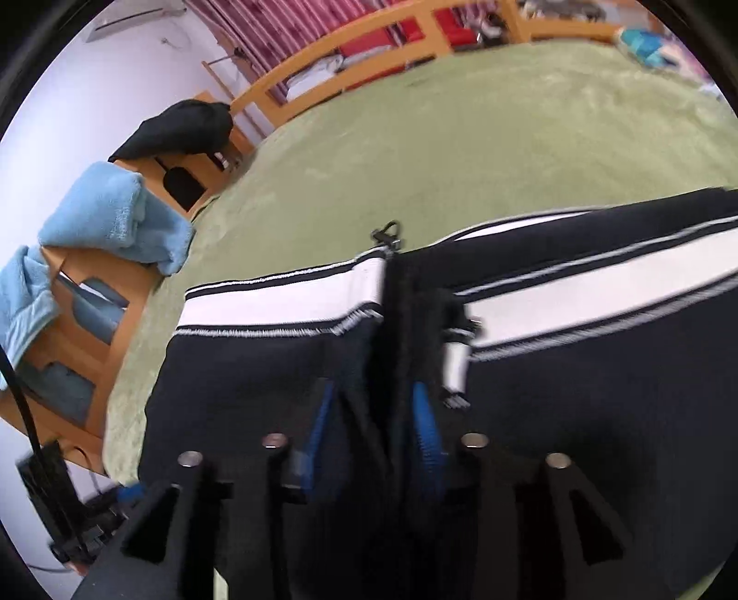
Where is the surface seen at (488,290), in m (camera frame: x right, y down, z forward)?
(0.067, -0.015, 0.159)

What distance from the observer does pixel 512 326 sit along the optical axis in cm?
14.4

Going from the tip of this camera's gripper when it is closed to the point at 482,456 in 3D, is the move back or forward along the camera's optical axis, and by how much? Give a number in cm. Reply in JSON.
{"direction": "back", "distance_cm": 5.9}

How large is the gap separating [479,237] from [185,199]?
102.2 centimetres

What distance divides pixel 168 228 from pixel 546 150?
0.839 m

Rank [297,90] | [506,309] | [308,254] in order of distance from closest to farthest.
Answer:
[506,309], [308,254], [297,90]

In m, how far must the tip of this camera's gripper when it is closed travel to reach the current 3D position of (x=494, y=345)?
0.068

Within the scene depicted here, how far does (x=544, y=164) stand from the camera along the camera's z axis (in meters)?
0.219

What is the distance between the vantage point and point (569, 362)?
4.69 inches

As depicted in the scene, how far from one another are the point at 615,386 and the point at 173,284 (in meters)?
0.781

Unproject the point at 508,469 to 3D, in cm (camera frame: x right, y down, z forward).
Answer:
(3.7, 4.3, 6.5)

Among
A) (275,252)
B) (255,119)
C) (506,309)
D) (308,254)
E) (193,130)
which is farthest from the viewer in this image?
(255,119)

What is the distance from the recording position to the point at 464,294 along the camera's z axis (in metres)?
0.164

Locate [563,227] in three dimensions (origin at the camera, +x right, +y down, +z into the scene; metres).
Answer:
(0.118, -0.055, 0.143)

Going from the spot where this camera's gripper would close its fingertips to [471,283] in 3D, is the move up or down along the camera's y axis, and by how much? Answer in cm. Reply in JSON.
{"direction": "up", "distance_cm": 5.5}

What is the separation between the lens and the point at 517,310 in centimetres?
14.7

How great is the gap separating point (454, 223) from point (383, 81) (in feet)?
2.546

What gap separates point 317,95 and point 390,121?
56.4 centimetres

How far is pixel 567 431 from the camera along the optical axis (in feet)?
0.336

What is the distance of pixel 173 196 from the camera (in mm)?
735

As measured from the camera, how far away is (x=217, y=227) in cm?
60.5

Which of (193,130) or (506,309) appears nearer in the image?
(506,309)

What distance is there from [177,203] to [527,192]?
1.013 metres

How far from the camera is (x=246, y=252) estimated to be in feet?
1.337

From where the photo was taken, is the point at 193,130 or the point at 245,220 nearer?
the point at 245,220

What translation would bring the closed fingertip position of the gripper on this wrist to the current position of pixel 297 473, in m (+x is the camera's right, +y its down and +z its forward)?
(-0.022, 0.007, -0.062)
